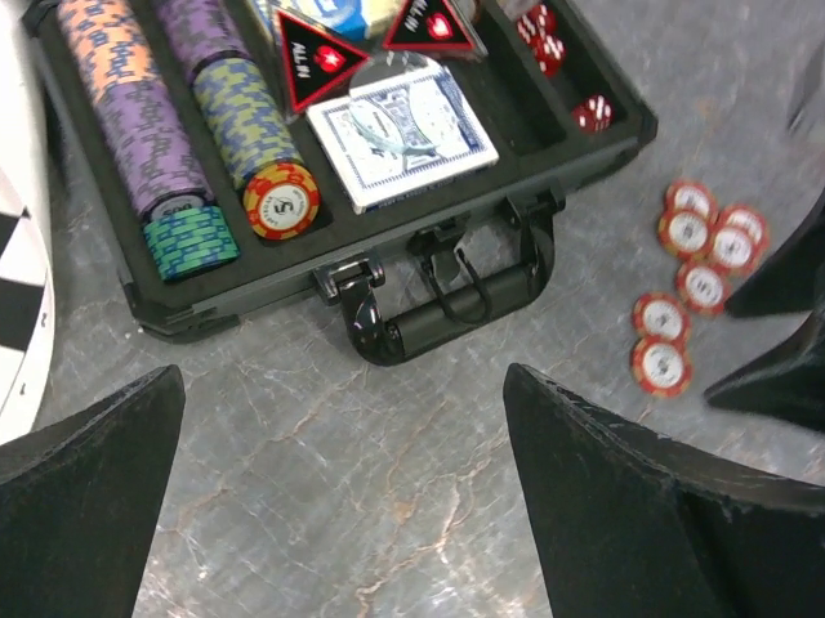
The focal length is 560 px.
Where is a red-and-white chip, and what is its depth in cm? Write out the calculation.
Position in the image: (658, 359)
Edges: (661, 340), (661, 397)
Span in pixels = 397 - 340 = 57 px
Real span ~ 3.6 cm
Depth = focal length * real span / span in pixels = 560 * 3.6 / 57 = 35.4 cm
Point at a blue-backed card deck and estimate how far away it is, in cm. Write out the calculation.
Position in the image: (384, 174)
Edges: (381, 80), (423, 189)
Span in pixels = sqrt((423 - 381)**2 + (189 - 80)**2) = 117 px
Real span ~ 6.6 cm
Depth = focal length * real span / span in pixels = 560 * 6.6 / 117 = 31.6 cm
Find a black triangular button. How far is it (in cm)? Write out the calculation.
Position in the image: (320, 61)
Edges: (282, 62), (354, 49)
Span in pixels = sqrt((354 - 282)**2 + (62 - 49)**2) = 73 px
Real span ~ 4.3 cm
Depth = focal length * real span / span in pixels = 560 * 4.3 / 73 = 33.0 cm
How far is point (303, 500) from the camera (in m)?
0.294
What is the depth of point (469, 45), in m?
0.329
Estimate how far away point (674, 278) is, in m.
0.374
